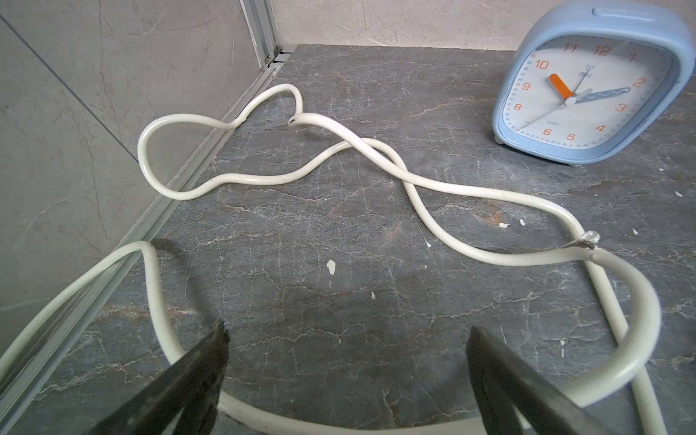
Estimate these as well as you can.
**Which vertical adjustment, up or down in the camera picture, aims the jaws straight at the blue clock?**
Up.

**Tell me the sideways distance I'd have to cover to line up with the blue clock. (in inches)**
6.6 inches to the right.

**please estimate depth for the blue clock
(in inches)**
6.2 inches.

